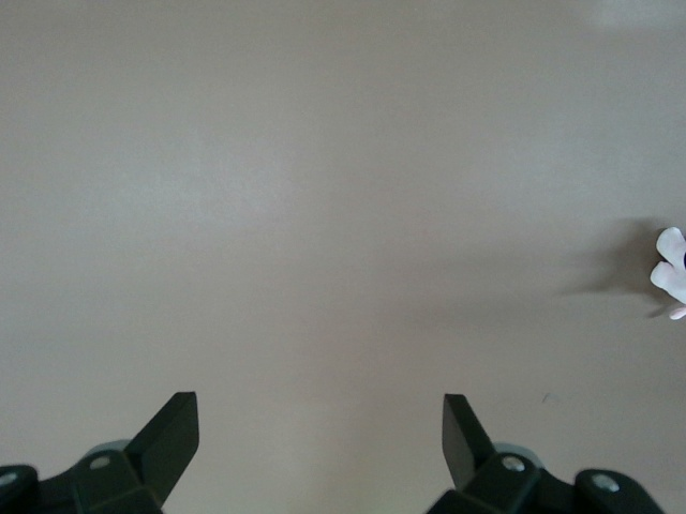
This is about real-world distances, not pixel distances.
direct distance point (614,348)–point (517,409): 18.5 centimeters
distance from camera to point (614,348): 66.7 centimeters
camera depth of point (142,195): 64.1 centimeters
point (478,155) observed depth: 63.4 centimeters
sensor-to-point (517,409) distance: 68.0 centimeters
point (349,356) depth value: 67.1 centimeters
